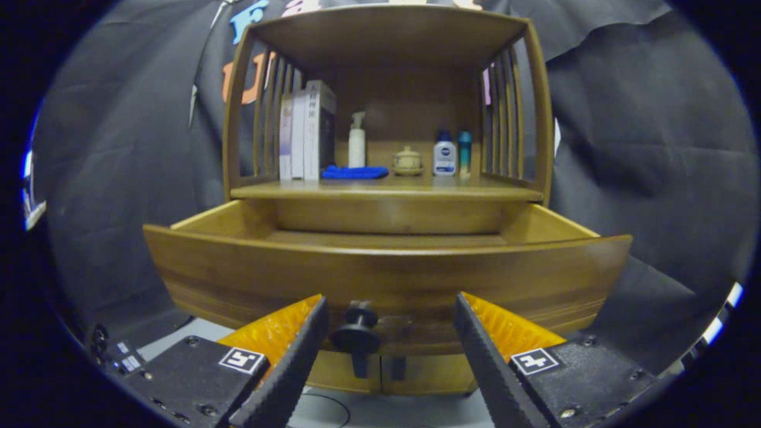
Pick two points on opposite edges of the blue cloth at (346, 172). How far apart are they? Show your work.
Physical span ~ 15.1 cm
Endpoints: (322, 172), (387, 172)
Span in pixels = 387 - 322 = 65 px
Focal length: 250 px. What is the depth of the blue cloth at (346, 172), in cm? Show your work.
Distance = focal length * physical span / span in pixels = 250 * 15.1 / 65 = 58.1 cm
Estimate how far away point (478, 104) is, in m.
0.63
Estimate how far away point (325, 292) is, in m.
0.17
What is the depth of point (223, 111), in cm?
85.2
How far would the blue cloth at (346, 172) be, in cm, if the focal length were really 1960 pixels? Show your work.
Distance = focal length * physical span / span in pixels = 1960 * 15.1 / 65 = 455.3 cm
